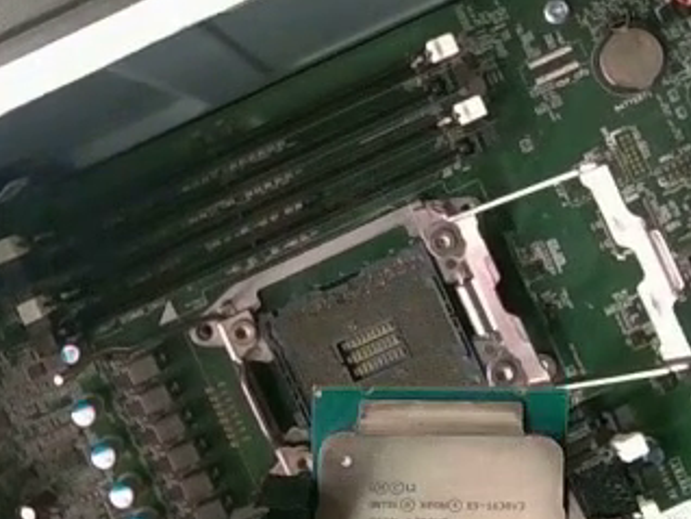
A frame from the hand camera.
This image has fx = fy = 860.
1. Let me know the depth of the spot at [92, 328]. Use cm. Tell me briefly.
The spot at [92, 328] sits 29.1 cm from the camera.
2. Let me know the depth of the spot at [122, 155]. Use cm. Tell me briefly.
The spot at [122, 155] sits 28.4 cm from the camera.
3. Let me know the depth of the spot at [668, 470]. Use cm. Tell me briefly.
The spot at [668, 470] sits 28.4 cm from the camera.
